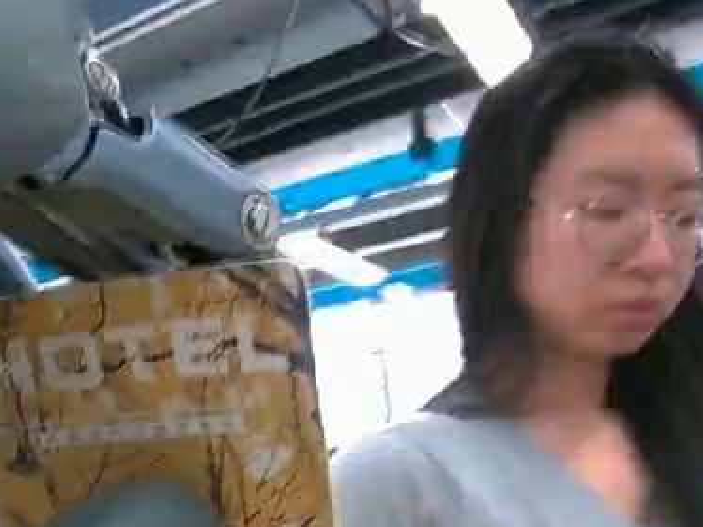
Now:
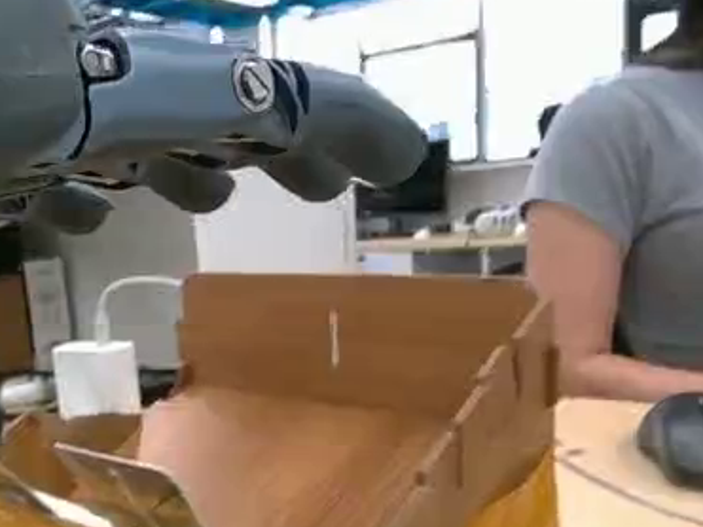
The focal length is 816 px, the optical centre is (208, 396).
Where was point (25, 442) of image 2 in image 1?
out of view
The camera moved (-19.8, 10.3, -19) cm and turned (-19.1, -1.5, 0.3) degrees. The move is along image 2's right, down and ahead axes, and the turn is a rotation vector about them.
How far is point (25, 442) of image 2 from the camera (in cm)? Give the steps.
Same point in image 1: out of view, so can't triangulate
Depth by eye ~ 37.4 cm
